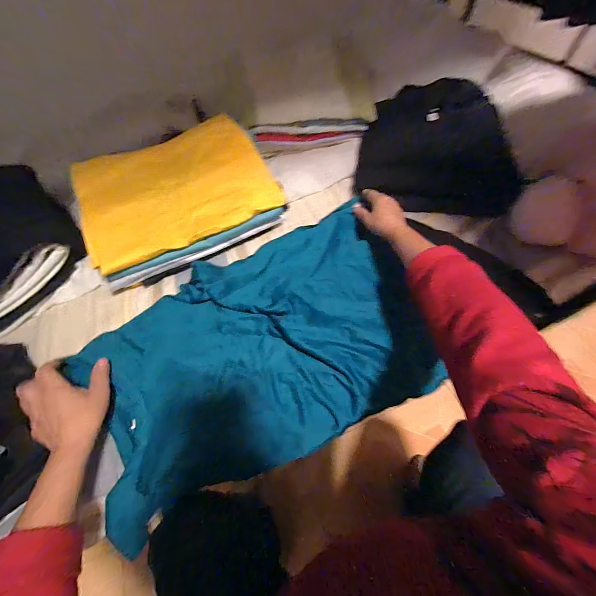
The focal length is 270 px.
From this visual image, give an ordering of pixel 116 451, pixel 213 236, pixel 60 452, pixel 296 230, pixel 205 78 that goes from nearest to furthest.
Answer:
1. pixel 60 452
2. pixel 116 451
3. pixel 213 236
4. pixel 296 230
5. pixel 205 78

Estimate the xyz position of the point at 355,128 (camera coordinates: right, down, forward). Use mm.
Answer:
(129, -384, 608)

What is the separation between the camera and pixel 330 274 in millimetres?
499

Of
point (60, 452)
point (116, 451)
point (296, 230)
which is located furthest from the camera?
point (296, 230)

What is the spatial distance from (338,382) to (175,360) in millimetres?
266

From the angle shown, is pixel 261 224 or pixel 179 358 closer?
pixel 179 358

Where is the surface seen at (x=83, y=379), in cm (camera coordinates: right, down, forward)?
(-30.5, 11.6, 38.1)

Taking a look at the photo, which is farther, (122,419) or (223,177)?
(223,177)

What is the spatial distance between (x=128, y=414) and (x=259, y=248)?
36.0 cm

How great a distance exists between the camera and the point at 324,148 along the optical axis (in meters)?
0.620

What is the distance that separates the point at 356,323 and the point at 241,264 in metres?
0.246

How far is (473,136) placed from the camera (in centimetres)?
58.9

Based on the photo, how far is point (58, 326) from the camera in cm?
48.6

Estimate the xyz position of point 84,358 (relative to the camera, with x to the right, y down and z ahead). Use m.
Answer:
(-0.328, 0.094, 0.413)

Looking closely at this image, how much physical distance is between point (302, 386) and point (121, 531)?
0.294 m

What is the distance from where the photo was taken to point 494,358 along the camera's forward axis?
25.4 centimetres

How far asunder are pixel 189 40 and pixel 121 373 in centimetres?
78.0

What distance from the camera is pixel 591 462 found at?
0.174 meters

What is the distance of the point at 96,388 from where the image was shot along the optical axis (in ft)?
1.215

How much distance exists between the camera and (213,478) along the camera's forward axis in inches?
15.08

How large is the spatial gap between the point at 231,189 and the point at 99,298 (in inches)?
12.82

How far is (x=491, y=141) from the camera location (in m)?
0.563

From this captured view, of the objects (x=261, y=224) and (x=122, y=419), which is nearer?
(x=122, y=419)
